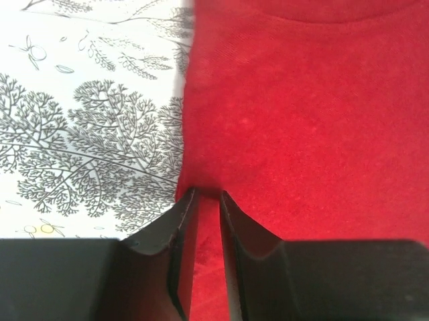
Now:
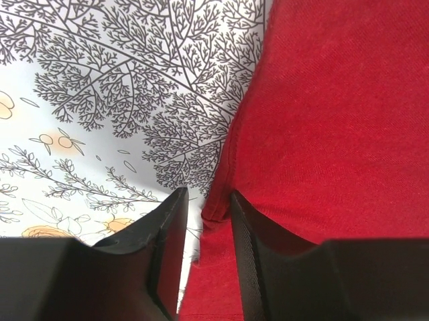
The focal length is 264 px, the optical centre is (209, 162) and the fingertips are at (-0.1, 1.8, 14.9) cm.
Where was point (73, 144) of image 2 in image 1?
[54, 229]
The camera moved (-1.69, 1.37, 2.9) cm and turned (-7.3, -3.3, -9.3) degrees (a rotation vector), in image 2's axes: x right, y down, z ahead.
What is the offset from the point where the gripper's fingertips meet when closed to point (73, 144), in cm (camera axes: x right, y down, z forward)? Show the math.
Same point in image 1: (54, 229)
Lens distortion: small
With the camera's turn undone = (54, 229) rotated by (7.3, 3.3, 9.3) degrees = (71, 170)
Parallax in y = 170 - 144 = 26 px
Pixels from centre = 170 - 162 = 8 px
Depth = (focal length * move down - pixels from centre * move ahead) / parallax = (264 * 1.37 - 8 * 2.9) / 26 = (361.68 - 23.2) / 26 = 338.48 / 26 = 13.0 cm
Right of the camera = (x - centre x) * depth / focal length = (73 - 209) * 13.0 / 264 = -6.7 cm
Down from the camera = (y - centre y) * depth / focal length = (144 - 162) * 13.0 / 264 = -0.9 cm
Offset = (right, down, depth) - fingertips = (-6.7, -0.9, 13.0) - (-0.1, 1.8, 14.9) = (-6.6, -2.7, -1.9) cm
Would closing now pinch that exact spot? no
